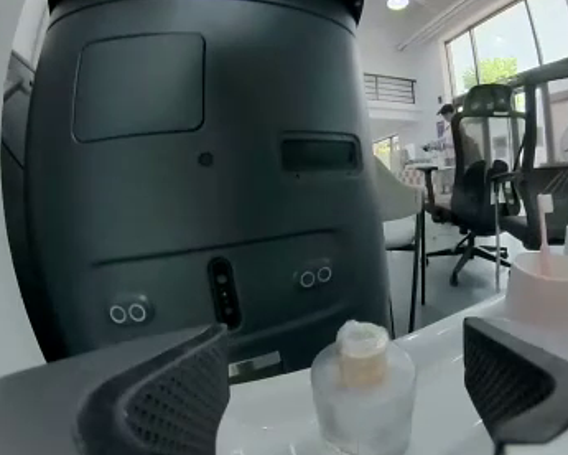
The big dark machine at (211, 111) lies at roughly 26.6 cm from the camera.
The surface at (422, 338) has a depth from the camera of 22.3 cm.
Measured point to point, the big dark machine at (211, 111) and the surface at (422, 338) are 33.4 cm apart.
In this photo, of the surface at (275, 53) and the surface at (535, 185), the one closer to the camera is the surface at (275, 53).
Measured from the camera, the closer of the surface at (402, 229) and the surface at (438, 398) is the surface at (438, 398).
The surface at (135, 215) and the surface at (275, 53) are 24.6 cm apart.
